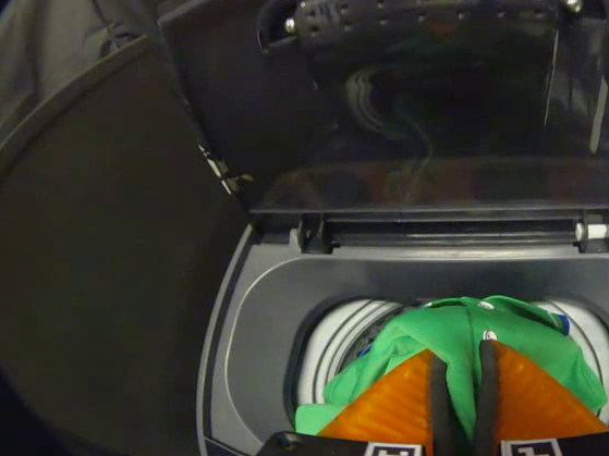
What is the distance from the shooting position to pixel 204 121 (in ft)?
1.00

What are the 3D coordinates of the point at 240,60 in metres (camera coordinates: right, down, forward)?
(-0.061, -0.135, 0.239)

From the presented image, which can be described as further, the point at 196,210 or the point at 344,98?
the point at 196,210

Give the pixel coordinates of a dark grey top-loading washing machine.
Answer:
[246, 323]

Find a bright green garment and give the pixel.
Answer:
(465, 323)

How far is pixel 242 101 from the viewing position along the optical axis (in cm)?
26.9

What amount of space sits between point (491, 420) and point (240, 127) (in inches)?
11.28

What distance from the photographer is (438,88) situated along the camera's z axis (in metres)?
0.20

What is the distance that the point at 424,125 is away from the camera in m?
0.22

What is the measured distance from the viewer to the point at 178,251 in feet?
1.11

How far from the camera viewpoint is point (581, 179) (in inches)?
7.61

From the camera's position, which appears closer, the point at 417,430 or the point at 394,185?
the point at 417,430

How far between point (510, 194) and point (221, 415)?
323 mm

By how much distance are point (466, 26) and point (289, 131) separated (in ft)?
0.52

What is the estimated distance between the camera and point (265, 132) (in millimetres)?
284

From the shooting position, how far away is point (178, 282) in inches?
13.40

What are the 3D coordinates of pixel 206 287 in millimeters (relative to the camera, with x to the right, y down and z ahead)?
(-109, 70, 368)

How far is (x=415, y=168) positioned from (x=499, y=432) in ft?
0.72

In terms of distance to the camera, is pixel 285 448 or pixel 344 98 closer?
pixel 285 448
